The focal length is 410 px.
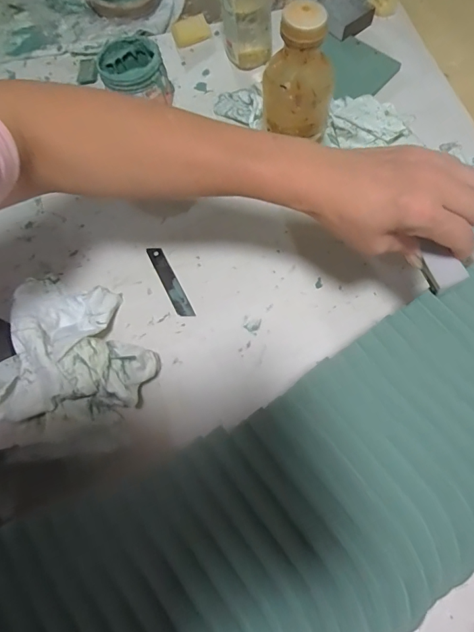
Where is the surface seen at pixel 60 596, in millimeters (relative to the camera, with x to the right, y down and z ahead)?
(-110, 174, 301)

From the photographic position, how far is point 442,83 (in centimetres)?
51.9

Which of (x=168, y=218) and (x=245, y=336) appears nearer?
(x=245, y=336)

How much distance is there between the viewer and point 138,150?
10.57 inches

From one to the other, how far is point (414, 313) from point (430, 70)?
1.425ft

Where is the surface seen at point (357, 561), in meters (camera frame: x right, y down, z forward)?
(0.080, 0.155, 0.285)

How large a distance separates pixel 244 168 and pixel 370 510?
0.245 metres

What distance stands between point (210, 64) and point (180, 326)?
0.394m

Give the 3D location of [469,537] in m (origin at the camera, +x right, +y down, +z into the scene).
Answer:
(0.158, 0.145, 0.284)

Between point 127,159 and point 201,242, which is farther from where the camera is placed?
point 201,242

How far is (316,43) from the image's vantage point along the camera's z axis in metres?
0.315

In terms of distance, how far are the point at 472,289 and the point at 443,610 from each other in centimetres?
27.8

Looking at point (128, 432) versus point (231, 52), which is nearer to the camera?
point (128, 432)

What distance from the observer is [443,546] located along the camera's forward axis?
281mm

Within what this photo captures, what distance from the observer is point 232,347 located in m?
0.450

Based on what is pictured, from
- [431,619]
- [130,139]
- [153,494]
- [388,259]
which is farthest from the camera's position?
[388,259]

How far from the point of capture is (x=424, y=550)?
280 mm

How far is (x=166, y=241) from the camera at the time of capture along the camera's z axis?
0.492 meters

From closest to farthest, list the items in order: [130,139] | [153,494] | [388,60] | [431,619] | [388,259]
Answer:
[130,139], [153,494], [431,619], [388,259], [388,60]

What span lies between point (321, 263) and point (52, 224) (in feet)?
1.107

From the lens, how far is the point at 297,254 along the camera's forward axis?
473mm

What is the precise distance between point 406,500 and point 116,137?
0.309 metres

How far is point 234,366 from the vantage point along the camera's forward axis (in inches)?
17.58
